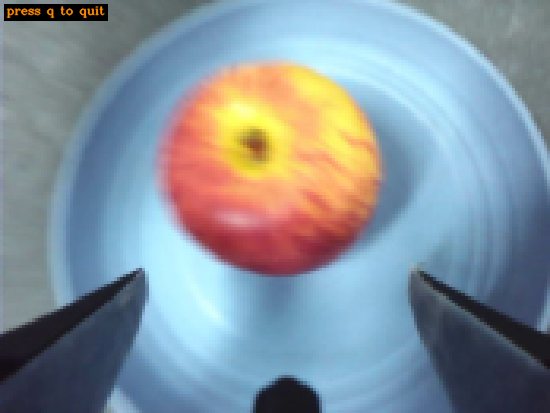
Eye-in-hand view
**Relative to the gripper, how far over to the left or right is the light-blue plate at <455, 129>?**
right: 77 millimeters

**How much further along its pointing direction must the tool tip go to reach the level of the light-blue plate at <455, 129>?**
56 millimeters

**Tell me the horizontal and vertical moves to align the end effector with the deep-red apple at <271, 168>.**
left: 3 millimeters; up: 44 millimeters

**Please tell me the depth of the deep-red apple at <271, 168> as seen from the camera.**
106 millimeters

